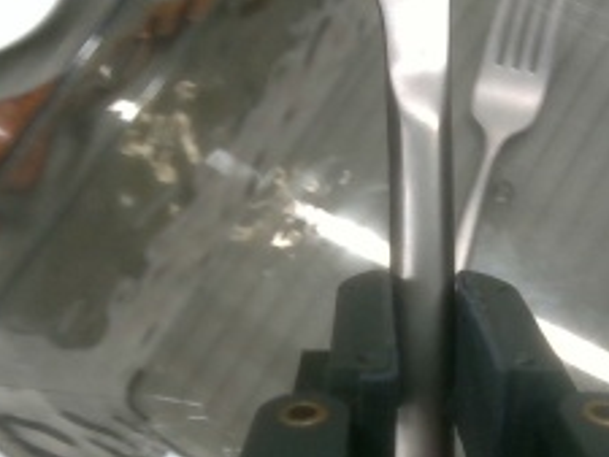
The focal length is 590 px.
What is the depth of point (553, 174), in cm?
20.3
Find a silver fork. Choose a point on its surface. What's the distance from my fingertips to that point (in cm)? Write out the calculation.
Where the fingertips would meet: pixel (416, 313), depth ~ 11.2 cm
Silver fork: pixel (512, 82), depth ~ 21.3 cm
Forward = object depth - fingertip depth = 21.3 - 11.2 = 10.1 cm
Right of the fingertips ~ 4.3 cm
Down from the fingertips ~ -7.8 cm
Total distance = sqrt(forward**2 + right**2 + down**2) = sqrt(10.1**2 + 4.3**2 + (-7.8)**2) = 13.5 cm
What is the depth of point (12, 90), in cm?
23.1
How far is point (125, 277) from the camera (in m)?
0.205
